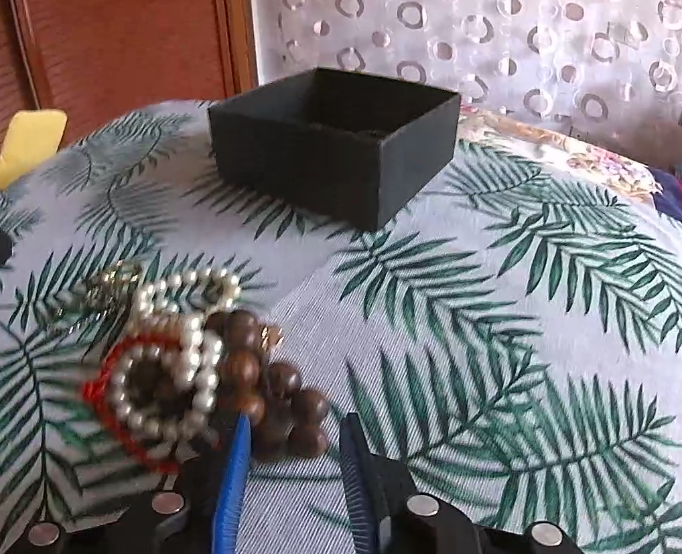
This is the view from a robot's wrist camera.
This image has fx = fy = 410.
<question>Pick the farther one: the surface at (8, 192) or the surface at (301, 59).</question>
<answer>the surface at (301, 59)</answer>
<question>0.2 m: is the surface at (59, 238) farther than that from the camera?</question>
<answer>yes</answer>
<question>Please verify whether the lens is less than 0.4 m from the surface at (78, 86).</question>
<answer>no</answer>
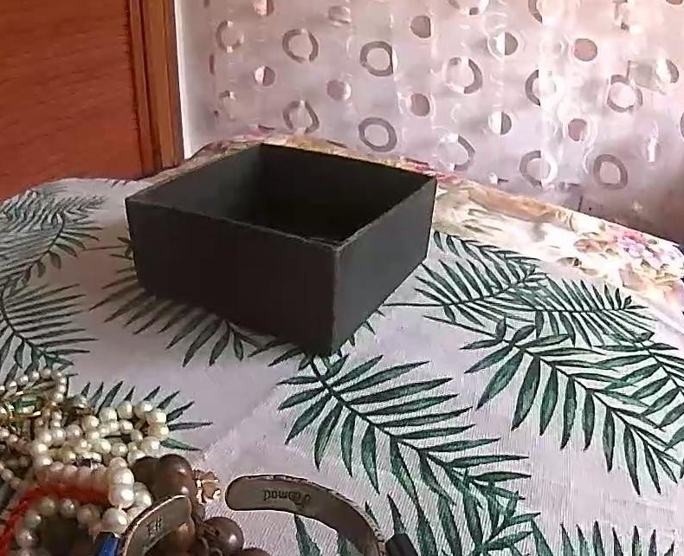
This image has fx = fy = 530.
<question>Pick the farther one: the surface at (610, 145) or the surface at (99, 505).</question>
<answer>the surface at (610, 145)</answer>
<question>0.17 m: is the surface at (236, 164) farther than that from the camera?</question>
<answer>yes</answer>
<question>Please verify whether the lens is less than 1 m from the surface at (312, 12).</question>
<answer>no</answer>
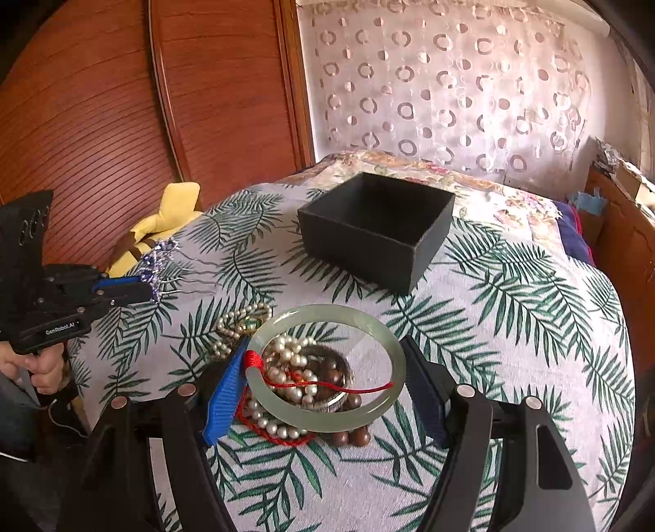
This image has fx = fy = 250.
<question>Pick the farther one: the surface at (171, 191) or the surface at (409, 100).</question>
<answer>the surface at (409, 100)</answer>
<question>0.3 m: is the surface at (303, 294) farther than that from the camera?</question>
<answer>no</answer>
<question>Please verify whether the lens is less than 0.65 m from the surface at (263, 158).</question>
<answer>no</answer>
